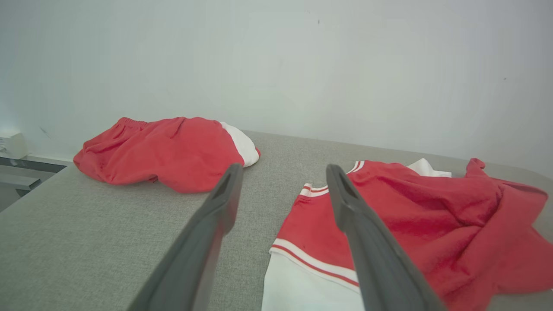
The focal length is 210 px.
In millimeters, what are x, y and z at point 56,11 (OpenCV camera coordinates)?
(-603, -421, 517)

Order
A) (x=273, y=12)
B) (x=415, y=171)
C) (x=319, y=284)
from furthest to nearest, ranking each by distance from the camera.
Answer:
(x=273, y=12) → (x=415, y=171) → (x=319, y=284)

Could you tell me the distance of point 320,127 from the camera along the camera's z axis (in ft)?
2.16

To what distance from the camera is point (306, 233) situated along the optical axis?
229 millimetres

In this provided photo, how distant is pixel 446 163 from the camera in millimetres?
447

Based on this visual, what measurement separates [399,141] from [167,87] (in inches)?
29.21

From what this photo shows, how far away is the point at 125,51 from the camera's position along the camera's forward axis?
0.56 m

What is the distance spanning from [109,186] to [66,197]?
50mm

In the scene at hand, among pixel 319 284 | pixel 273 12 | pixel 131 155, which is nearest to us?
pixel 319 284

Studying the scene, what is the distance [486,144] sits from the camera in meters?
0.67

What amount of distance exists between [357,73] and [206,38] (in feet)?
1.38

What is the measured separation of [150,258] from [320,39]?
1.950ft

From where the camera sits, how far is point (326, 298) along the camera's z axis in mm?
183

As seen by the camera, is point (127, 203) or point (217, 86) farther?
point (217, 86)

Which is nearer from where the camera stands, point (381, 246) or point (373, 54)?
point (381, 246)

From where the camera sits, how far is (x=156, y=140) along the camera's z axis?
30.0cm

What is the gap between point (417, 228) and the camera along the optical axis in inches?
9.64

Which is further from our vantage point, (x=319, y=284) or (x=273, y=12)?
(x=273, y=12)

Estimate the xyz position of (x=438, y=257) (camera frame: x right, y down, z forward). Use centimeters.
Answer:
(16.5, 9.5, 20.6)

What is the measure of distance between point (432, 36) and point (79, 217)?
81.1 centimetres

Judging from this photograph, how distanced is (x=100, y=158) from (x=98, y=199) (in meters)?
0.08

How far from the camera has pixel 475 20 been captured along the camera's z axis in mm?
506

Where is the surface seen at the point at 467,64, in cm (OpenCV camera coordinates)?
(53.5, -28.2, 55.6)
